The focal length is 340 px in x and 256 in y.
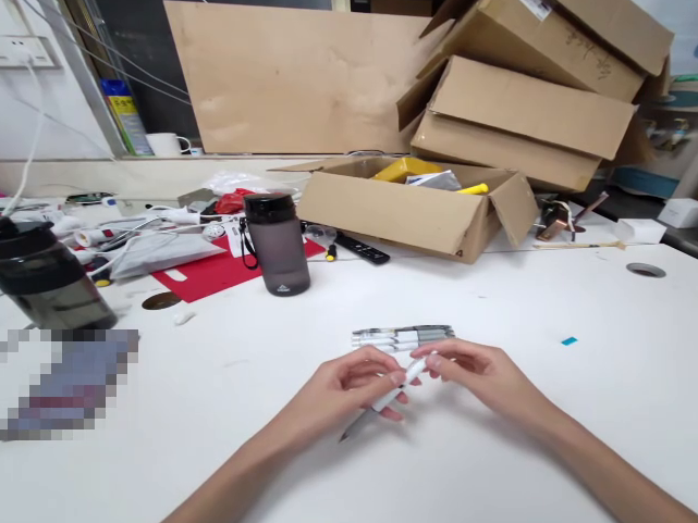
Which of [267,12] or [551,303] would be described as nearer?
[551,303]

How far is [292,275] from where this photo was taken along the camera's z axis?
599 millimetres

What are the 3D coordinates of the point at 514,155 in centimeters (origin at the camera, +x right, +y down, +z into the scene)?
(39.8, -33.8, 74.7)

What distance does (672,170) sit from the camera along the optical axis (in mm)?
805

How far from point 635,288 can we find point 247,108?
1207mm

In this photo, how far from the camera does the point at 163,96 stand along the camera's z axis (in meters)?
1.114

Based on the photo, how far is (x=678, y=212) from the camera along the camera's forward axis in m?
0.696

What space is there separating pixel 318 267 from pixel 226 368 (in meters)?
0.290

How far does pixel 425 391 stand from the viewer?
40.6cm

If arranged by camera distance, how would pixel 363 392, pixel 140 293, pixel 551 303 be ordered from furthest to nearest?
pixel 140 293, pixel 551 303, pixel 363 392

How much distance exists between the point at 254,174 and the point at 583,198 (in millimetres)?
1046

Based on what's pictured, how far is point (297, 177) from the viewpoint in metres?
1.105

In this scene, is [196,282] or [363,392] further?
[196,282]

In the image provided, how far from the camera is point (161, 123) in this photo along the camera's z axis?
3.843 feet

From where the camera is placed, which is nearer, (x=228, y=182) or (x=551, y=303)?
(x=551, y=303)

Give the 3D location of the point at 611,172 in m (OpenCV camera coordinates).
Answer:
(0.872, -0.392, 0.986)

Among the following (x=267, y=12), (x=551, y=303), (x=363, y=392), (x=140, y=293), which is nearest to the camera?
(x=363, y=392)

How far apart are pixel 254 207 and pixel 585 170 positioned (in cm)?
75.2

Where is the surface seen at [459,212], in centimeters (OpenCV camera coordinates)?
(19.5, -11.4, 56.8)

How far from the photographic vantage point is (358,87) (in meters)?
1.023

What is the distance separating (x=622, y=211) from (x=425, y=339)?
81.9 cm

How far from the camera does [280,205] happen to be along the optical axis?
521 millimetres

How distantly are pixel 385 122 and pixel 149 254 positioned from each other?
0.850m
